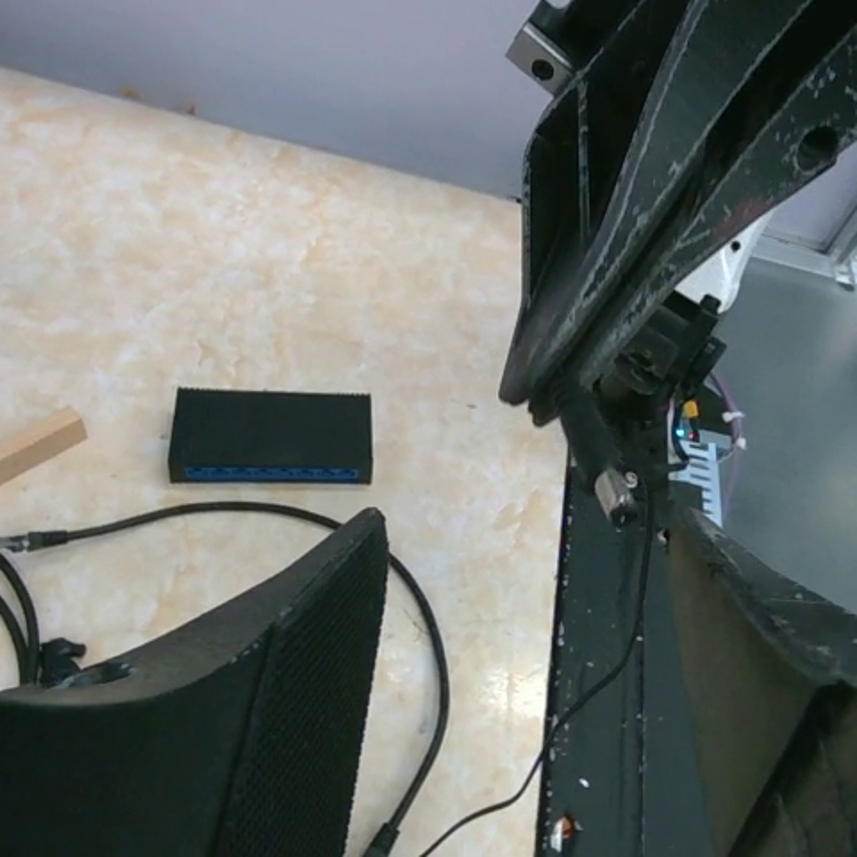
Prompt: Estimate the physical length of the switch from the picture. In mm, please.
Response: 137

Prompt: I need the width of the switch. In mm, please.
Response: 70

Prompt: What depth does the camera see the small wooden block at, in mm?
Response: 508

